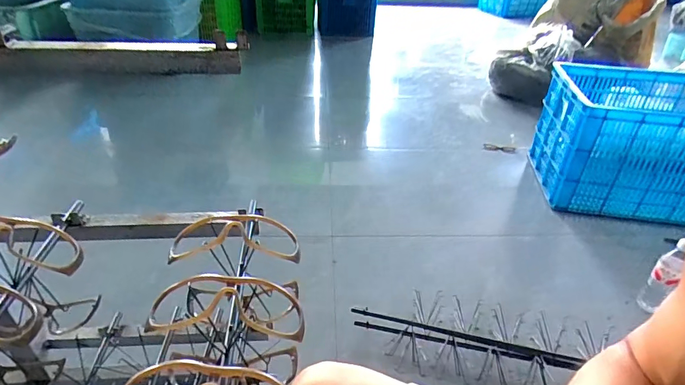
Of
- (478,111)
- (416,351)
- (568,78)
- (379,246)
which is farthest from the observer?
(478,111)

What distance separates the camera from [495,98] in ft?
7.76

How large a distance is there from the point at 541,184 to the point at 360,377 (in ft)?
4.34

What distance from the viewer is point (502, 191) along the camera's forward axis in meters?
1.51

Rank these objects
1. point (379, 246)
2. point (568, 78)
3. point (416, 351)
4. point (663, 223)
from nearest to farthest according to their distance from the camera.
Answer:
point (416, 351) < point (379, 246) < point (663, 223) < point (568, 78)

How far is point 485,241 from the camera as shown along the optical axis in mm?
1278

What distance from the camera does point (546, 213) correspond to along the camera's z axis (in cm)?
140.0

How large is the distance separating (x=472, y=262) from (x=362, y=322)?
0.41 m

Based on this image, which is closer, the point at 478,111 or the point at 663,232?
the point at 663,232

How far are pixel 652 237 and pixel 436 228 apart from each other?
0.67 m

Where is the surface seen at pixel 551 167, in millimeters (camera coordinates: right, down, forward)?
(732, -87, 1479)

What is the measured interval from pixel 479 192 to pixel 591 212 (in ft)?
1.16

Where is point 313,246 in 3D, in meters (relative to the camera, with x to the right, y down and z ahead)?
(-0.082, 0.154, 1.214)

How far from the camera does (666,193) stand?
132.9 centimetres

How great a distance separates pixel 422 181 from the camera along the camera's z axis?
1.48 m

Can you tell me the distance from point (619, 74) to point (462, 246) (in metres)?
0.97

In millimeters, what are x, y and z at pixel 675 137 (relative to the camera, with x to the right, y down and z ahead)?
(995, -163, 1262)

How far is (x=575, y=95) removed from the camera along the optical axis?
4.396 feet

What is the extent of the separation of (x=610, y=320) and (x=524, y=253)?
29.1 cm

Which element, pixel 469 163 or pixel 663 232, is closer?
pixel 663 232

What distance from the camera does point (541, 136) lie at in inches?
62.47

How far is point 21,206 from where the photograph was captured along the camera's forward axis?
58.10 inches
